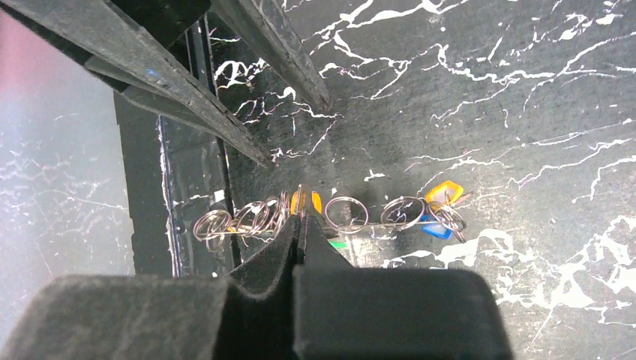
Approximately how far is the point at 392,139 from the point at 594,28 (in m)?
0.149

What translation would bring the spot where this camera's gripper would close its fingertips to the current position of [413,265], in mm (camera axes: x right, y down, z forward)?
(79, 43, 93)

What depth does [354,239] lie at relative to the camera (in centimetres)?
25.9

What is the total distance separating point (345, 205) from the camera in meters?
0.264

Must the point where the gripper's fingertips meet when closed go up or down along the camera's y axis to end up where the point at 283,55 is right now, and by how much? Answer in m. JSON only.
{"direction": "up", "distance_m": 0.063}

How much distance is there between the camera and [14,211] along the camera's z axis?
1.356 ft

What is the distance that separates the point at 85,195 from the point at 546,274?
0.447m

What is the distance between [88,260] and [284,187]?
0.253m

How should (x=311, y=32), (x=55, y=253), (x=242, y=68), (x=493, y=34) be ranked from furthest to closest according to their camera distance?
1. (x=55, y=253)
2. (x=242, y=68)
3. (x=311, y=32)
4. (x=493, y=34)

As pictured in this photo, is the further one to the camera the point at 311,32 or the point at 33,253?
the point at 33,253

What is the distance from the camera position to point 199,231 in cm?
31.1

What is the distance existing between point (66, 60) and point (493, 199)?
49.7 cm

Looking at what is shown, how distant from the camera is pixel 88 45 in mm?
92

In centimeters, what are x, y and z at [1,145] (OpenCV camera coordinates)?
(-42.7, -5.1, 43.4)

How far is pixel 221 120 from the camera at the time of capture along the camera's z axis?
11.0cm

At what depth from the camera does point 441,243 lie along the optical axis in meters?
0.237

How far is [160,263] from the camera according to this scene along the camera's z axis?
1.055 feet

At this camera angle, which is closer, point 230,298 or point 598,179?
point 230,298

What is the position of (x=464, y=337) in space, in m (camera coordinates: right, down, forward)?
(0.013, 0.014, 0.030)

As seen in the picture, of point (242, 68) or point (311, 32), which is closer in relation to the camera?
point (311, 32)

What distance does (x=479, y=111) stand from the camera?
0.771ft

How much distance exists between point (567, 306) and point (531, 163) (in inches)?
3.77

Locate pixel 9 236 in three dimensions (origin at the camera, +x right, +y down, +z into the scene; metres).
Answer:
(-0.397, 0.068, 0.413)

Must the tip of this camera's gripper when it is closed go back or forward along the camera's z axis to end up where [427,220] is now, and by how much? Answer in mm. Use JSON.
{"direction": "forward", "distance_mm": 92}

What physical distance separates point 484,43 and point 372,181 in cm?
13.1

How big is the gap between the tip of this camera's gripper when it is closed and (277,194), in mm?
139

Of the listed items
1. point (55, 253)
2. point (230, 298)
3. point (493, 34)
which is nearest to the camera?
point (230, 298)
